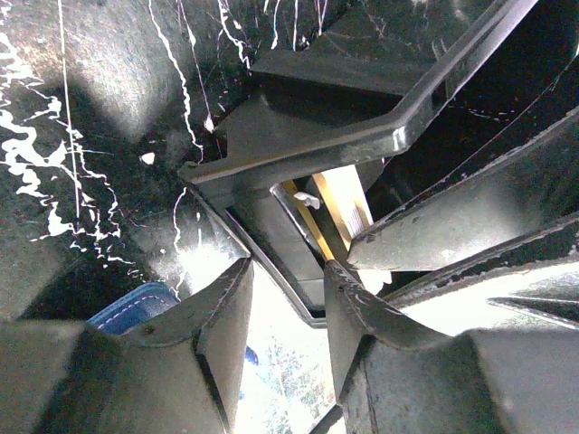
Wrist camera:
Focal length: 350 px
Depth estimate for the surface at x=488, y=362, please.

3.3 centimetres

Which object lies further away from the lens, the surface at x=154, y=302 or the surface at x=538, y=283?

the surface at x=154, y=302

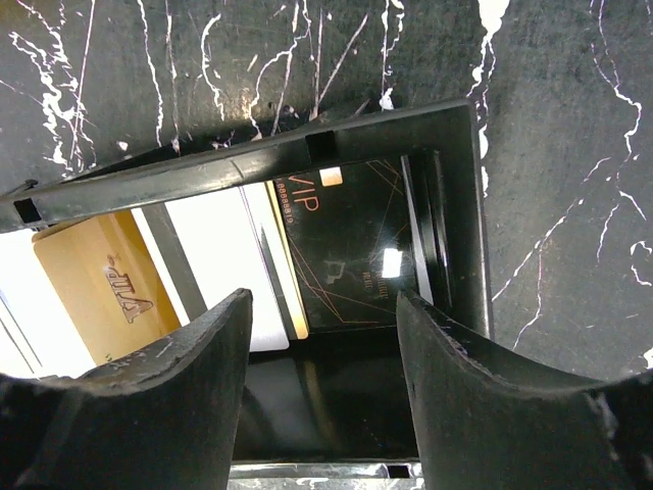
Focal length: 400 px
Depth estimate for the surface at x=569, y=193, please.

16.4 centimetres

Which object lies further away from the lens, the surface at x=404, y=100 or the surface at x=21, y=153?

the surface at x=21, y=153

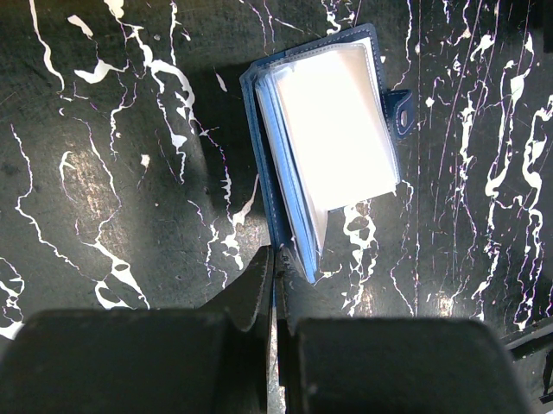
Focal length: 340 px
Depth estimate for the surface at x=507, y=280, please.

32.2 centimetres

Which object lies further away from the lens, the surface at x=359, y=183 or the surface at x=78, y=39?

the surface at x=359, y=183

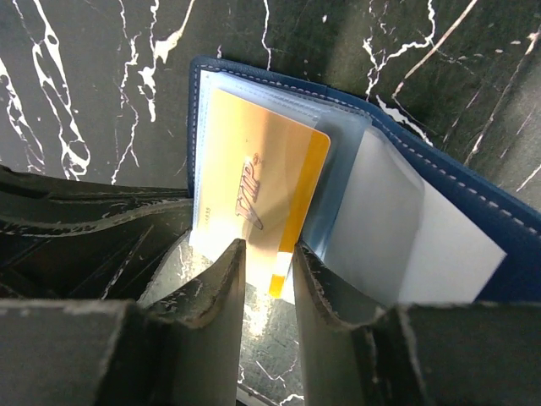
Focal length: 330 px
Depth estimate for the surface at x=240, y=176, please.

13.8 centimetres

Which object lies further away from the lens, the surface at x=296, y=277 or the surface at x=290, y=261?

the surface at x=290, y=261

